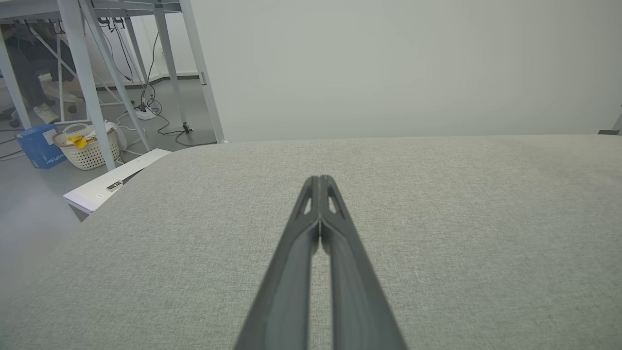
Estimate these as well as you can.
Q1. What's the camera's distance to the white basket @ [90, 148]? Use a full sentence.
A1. The distance between the lens and the white basket @ [90, 148] is 41.7 inches.

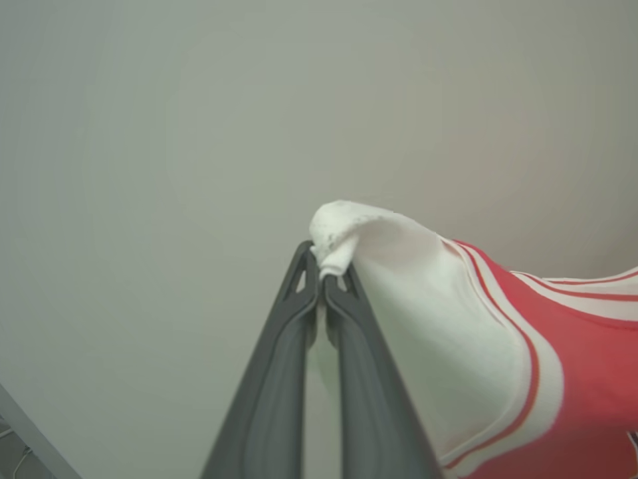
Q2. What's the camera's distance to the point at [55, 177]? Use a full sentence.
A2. The distance between the lens and the point at [55, 177] is 12.8 inches.

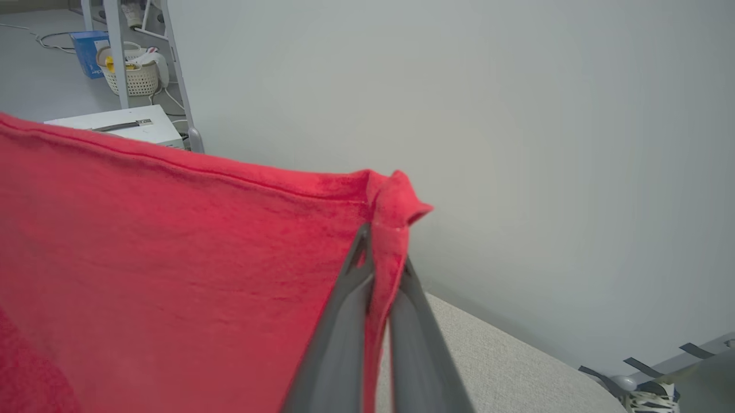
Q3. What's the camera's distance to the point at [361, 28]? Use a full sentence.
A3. The distance between the lens and the point at [361, 28] is 14.9 inches.

